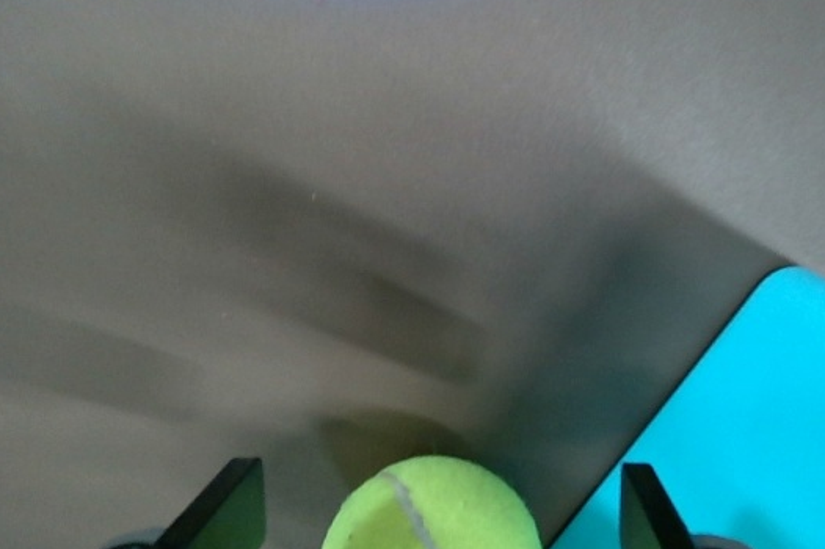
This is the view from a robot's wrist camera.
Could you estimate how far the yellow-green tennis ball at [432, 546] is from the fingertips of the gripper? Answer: ~0.018 m
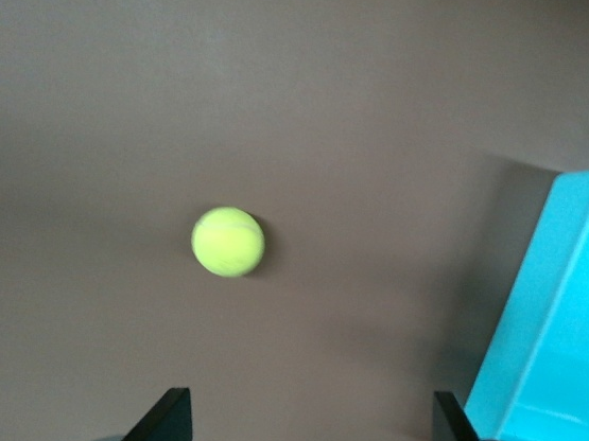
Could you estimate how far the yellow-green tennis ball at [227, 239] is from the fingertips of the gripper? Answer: ~0.265 m
